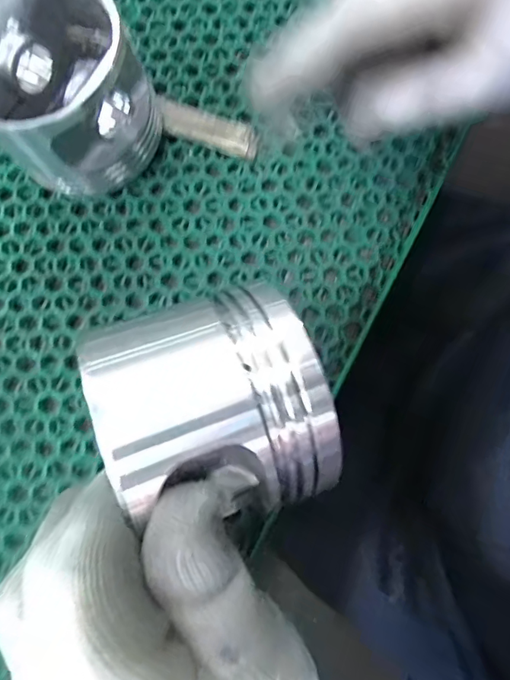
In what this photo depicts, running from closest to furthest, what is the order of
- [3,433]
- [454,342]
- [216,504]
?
1. [216,504]
2. [3,433]
3. [454,342]

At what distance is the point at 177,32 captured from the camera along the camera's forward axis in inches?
10.58

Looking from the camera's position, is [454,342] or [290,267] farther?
[454,342]

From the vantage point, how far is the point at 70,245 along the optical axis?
25.1cm

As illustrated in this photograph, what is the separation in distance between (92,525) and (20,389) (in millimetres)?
139

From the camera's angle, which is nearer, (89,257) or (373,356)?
(89,257)

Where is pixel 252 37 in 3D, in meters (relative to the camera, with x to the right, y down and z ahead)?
(-0.001, -0.175, 0.267)

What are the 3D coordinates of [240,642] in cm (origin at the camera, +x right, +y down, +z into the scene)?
(-0.4, 8.0, 12.9)

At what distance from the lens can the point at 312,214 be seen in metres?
0.249

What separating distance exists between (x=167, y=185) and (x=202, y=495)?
0.179 meters

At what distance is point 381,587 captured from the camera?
0.360 meters

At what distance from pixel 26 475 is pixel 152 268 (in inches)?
4.61

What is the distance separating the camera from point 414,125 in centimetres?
17.7

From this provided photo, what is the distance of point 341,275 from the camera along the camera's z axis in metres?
0.241

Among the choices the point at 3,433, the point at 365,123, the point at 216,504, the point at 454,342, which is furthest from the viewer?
the point at 454,342

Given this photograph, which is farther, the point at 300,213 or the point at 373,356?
the point at 373,356

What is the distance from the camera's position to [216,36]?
10.54 inches

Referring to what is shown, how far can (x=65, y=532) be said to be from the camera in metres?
0.126

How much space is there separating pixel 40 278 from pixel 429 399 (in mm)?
297

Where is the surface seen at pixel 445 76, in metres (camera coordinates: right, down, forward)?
(0.068, -0.094, 0.164)

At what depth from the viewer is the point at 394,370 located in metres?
0.396

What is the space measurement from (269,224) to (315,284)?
41mm
